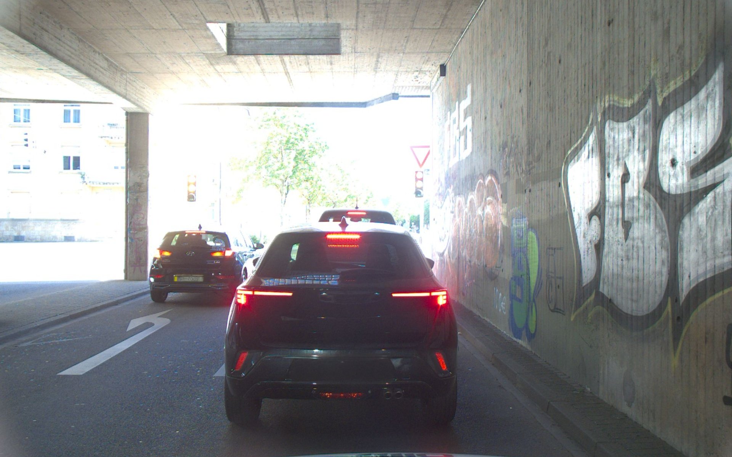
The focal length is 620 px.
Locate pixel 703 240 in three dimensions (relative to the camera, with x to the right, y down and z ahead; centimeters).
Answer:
(207, 9, 385)

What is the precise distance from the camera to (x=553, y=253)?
6.60 metres

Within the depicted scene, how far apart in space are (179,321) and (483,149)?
551 centimetres

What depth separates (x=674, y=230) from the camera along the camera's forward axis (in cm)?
422

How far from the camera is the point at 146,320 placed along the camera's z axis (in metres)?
9.70

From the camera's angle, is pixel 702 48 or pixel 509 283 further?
pixel 509 283

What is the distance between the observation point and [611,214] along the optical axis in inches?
203

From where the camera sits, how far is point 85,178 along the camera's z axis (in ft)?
151

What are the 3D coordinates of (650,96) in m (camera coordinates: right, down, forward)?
(2.05, -0.90, 4.53)

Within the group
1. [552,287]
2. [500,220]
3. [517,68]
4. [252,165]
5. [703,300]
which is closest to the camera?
[703,300]

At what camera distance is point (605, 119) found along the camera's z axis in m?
5.29

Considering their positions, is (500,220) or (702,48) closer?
(702,48)

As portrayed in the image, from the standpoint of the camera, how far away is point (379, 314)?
428 centimetres

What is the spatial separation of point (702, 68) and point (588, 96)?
1862 mm

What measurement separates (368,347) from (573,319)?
2.68m

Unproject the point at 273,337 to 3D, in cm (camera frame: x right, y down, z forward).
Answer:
(-69, 75, 431)

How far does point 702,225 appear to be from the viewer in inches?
152

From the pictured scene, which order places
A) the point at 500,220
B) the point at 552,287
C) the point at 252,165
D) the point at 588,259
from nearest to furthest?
1. the point at 588,259
2. the point at 552,287
3. the point at 500,220
4. the point at 252,165

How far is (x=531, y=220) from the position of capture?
7392 mm

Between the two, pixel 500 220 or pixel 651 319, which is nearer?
pixel 651 319

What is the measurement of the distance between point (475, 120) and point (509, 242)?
2975 millimetres

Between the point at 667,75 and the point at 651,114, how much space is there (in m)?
0.31

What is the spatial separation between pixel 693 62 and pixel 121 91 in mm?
12206
